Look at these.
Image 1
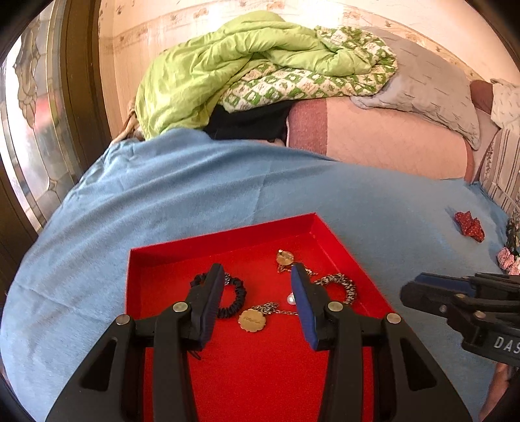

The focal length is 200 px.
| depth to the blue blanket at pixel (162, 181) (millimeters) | 338 |
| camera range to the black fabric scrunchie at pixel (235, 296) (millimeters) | 192 |
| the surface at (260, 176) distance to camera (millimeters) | 379 |
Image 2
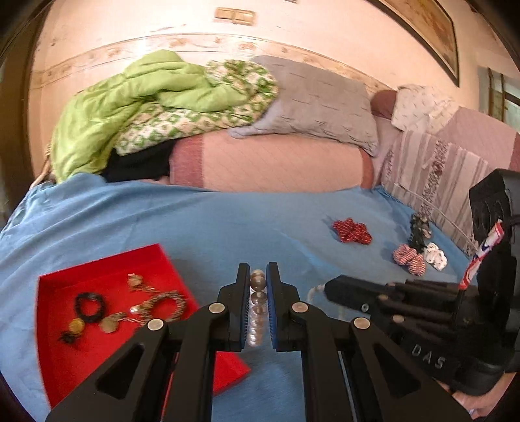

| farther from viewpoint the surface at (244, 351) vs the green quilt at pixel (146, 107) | green quilt at pixel (146, 107) |
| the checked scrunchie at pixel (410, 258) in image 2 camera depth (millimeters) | 348 |
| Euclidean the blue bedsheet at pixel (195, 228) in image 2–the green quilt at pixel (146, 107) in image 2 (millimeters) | 464 |
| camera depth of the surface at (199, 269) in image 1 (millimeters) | 216 |
